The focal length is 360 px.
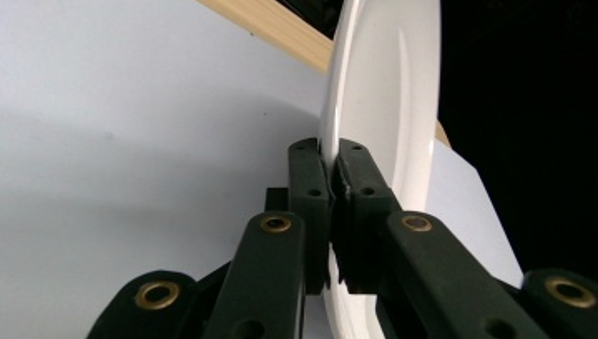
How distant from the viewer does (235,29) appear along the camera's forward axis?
0.219 metres

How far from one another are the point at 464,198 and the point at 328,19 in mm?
785

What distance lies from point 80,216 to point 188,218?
3.8 cm

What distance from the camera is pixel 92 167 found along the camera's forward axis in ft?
0.402

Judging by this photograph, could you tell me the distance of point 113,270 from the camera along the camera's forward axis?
0.113 metres

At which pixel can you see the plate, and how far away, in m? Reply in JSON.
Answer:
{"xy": [381, 77], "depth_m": 0.173}

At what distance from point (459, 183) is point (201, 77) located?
33.1cm

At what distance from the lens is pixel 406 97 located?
0.634 ft

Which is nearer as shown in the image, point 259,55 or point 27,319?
point 27,319

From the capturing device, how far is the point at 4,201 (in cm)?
10.1

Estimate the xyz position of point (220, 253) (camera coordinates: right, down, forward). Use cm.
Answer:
(-3.1, 3.3, 14.3)

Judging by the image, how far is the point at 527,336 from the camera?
4.7 centimetres

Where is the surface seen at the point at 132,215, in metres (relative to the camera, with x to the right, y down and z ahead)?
(-0.058, 0.016, 0.125)

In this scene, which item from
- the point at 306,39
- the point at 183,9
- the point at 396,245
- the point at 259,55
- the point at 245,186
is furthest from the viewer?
the point at 306,39

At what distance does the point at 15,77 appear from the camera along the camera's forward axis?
11.8cm

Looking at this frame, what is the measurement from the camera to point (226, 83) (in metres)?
0.192

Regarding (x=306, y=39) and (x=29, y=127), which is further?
(x=306, y=39)

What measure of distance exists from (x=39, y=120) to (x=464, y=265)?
0.130 metres
